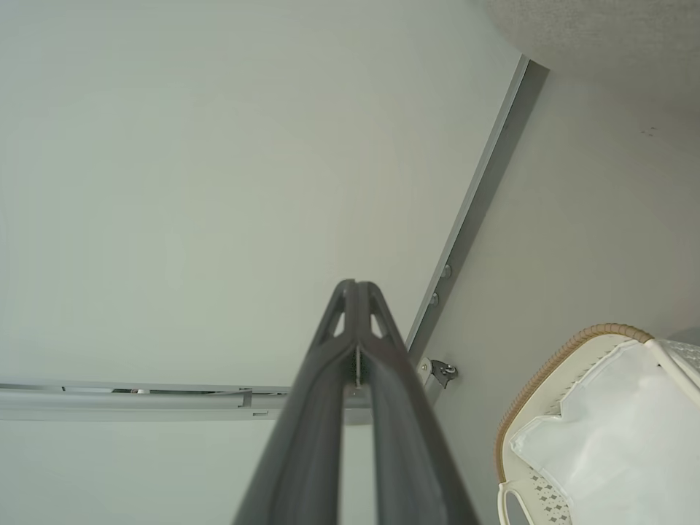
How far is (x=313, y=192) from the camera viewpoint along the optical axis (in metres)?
0.70

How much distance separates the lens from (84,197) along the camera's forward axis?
62.9 centimetres

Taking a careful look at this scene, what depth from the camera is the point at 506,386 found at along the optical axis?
69.6 centimetres

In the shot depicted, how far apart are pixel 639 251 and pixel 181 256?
2.554ft

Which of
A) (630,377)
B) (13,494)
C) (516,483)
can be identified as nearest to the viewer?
(630,377)

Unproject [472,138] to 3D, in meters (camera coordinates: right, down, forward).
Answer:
(0.235, -0.238, 0.689)

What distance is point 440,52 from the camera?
0.60 m

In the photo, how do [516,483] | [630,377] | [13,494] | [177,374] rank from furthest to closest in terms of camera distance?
[177,374]
[13,494]
[516,483]
[630,377]

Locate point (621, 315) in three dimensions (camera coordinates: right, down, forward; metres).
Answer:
(0.376, 0.073, 0.493)

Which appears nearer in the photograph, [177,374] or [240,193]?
[240,193]

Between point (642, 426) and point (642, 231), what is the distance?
248 mm

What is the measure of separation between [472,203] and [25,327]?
982 mm

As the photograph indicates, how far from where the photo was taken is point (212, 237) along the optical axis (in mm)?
723

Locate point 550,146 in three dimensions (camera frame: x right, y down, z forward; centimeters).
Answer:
(36.5, -21.1, 64.9)

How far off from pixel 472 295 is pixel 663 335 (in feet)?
1.33

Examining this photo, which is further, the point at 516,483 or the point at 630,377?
the point at 516,483

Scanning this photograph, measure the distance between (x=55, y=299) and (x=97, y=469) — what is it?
13.69 inches

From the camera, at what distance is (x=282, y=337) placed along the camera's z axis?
0.90 metres

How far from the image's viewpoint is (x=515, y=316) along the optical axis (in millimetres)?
691

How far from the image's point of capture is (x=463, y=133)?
2.231 feet

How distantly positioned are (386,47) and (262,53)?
0.660 feet

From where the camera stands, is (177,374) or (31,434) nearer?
(31,434)

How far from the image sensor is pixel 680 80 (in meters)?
0.23
